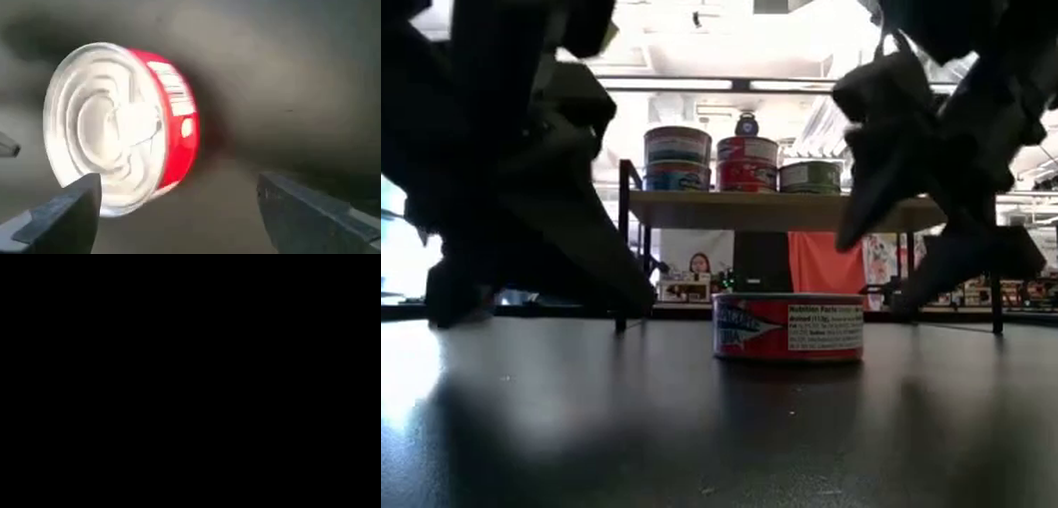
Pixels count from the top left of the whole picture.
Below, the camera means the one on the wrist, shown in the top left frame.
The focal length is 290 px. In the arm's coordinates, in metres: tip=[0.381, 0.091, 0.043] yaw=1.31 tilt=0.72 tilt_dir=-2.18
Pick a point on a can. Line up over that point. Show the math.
Can: pixel (123, 130)
Going straight down, the gripper lands at: (238, 161)
Gap right in the image ≈ -0.044 m
Gap up in the image ≈ 0.016 m
Image right, in the arm's axes = (cos(yaw), sin(yaw)) = (cos(1.31), sin(1.31)) = (0.258, 0.966)
Image up, in the arm's axes = (-sin(yaw), cos(yaw)) = (-0.966, 0.258)
Move = gap right * image right + gap up * image up = -0.044 * (0.258, 0.966) + 0.016 * (-0.966, 0.258) = (-0.027, -0.038) m
New position = tip + move = (0.381, 0.091) + (-0.027, -0.038) = (0.354, 0.053) m
Length of the move = sqrt((-0.027)^2 + (-0.038)^2) = 0.047 m
Lined up before the move (within 0.02 m)? 0.047 >= 0.02, so no
